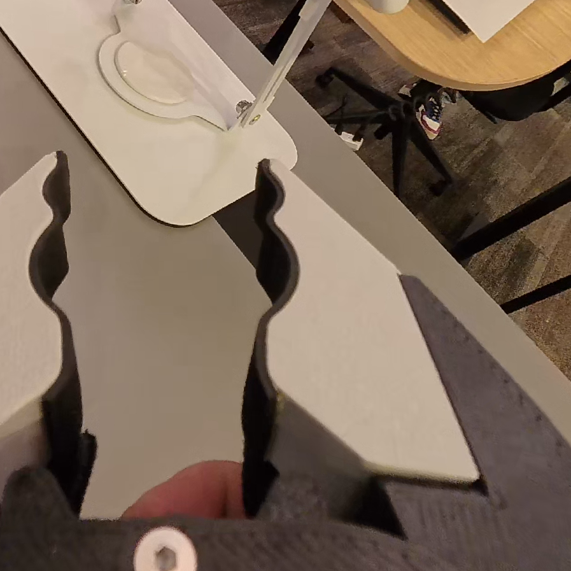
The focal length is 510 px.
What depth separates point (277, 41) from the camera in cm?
192.0

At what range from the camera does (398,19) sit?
0.735 feet

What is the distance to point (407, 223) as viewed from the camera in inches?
18.05

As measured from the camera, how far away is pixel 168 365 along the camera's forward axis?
0.266 metres

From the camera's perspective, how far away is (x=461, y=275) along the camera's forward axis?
463mm

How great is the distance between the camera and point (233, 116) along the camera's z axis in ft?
1.249

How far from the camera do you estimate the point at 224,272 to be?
316 mm

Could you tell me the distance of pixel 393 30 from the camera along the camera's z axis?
0.737ft

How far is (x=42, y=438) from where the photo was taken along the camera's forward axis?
6.8cm
